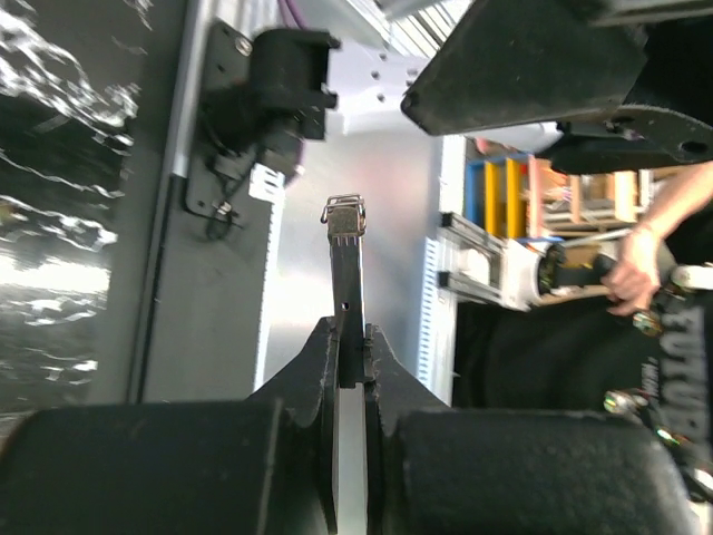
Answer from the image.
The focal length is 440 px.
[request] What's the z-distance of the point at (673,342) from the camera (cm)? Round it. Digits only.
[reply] 104
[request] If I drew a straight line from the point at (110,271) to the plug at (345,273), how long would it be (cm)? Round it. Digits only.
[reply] 32
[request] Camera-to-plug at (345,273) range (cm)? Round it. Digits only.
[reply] 12
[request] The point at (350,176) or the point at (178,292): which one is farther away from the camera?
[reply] point at (350,176)
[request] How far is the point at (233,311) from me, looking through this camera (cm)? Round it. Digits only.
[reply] 45
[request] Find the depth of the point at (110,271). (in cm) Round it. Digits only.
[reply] 36
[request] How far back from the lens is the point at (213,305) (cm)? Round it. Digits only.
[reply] 43
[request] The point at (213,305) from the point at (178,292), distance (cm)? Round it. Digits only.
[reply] 4
